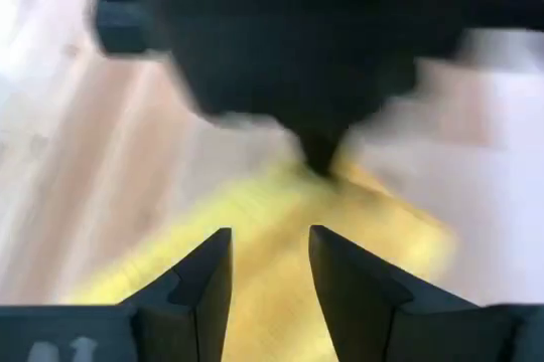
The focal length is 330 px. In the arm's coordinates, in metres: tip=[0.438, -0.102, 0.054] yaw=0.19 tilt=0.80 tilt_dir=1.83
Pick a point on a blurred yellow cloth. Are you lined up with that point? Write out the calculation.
Blurred yellow cloth: pixel (256, 231)
Going straight down, the gripper lands at: (268, 274)
Gap right in the picture ≈ -0.006 m
Gap up in the picture ≈ 0.023 m
Picture right, in the arm's axes = (cos(yaw), sin(yaw)) = (cos(0.19), sin(0.19)) = (0.982, 0.189)
Picture up, in the arm's axes = (-sin(yaw), cos(yaw)) = (-0.189, 0.982)
Move = gap right · picture right + gap up · picture up = -0.006 · (0.982, 0.189) + 0.023 · (-0.189, 0.982) = (-0.010, 0.021) m
New position = tip + move = (0.438, -0.102) + (-0.010, 0.021) = (0.428, -0.081) m
Length of the move = √((-0.010)² + 0.021²) = 0.023 m
Lined up (within 0.02 m)? 0.023 ≥ 0.02, so no
